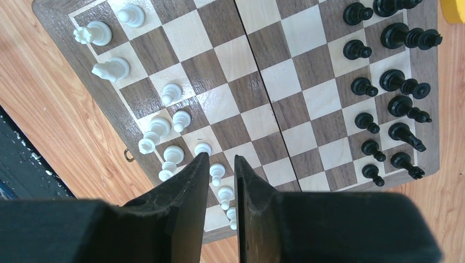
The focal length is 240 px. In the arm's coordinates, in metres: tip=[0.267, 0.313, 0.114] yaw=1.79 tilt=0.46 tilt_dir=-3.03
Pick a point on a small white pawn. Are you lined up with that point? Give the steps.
Small white pawn: pixel (217, 168)
Going straight down, the gripper lands at: (220, 117)
Gap right in the picture ~ -0.004 m
Gap up in the picture ~ -0.053 m
Picture right, in the arm's axes = (cos(yaw), sin(yaw)) = (cos(1.79), sin(1.79)) = (-0.217, 0.976)
Picture up, in the arm's axes = (-sin(yaw), cos(yaw)) = (-0.976, -0.217)
Move = gap right * picture right + gap up * picture up = -0.004 * (-0.217, 0.976) + (-0.053) * (-0.976, -0.217) = (0.053, 0.008) m
Goal = tip + move = (0.267, 0.313) + (0.053, 0.008) = (0.320, 0.321) m
Distance to move = sqrt(0.053**2 + 0.008**2) = 0.054 m
Lined up (within 0.02 m)? 0.054 >= 0.02, so no
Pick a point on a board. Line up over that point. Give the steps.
Board: pixel (262, 71)
Going straight down, the gripper lands at: (220, 117)
Gap right in the picture ~ 0.037 m
Gap up in the picture ~ 0.041 m
Picture right, in the arm's axes = (cos(yaw), sin(yaw)) = (cos(1.79), sin(1.79)) = (-0.217, 0.976)
Picture up, in the arm's axes = (-sin(yaw), cos(yaw)) = (-0.976, -0.217)
Move = gap right * picture right + gap up * picture up = 0.037 * (-0.217, 0.976) + 0.041 * (-0.976, -0.217) = (-0.048, 0.027) m
Goal = tip + move = (0.267, 0.313) + (-0.048, 0.027) = (0.219, 0.340) m
Distance to move = sqrt((-0.048)**2 + 0.027**2) = 0.055 m
Lined up already (within 0.02 m)? 0.055 >= 0.02, so no
